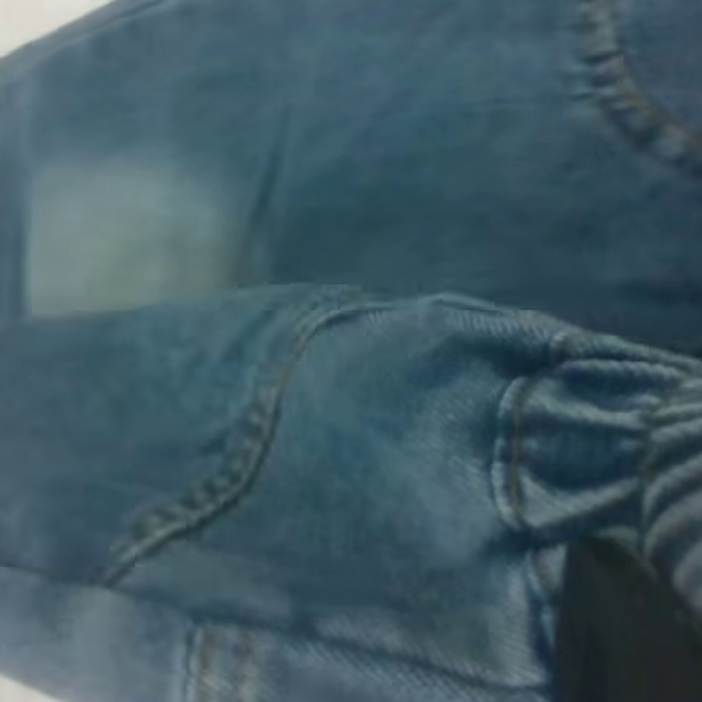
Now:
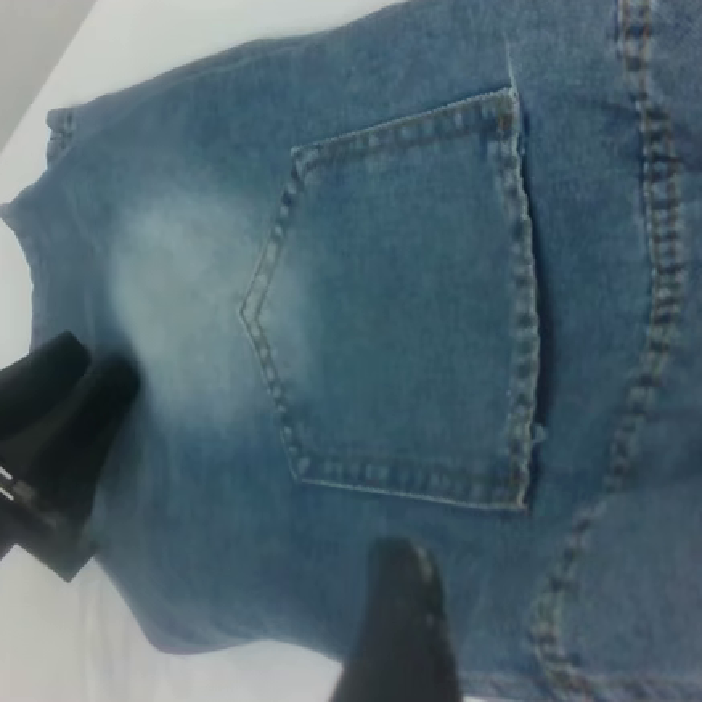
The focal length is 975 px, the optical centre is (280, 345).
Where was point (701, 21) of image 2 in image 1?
out of view
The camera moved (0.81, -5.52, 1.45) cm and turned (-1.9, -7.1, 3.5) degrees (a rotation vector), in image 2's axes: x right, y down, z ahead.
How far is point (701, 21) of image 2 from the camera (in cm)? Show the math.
In image 1: out of view, so can't triangulate
Estimated depth: about 21.9 cm
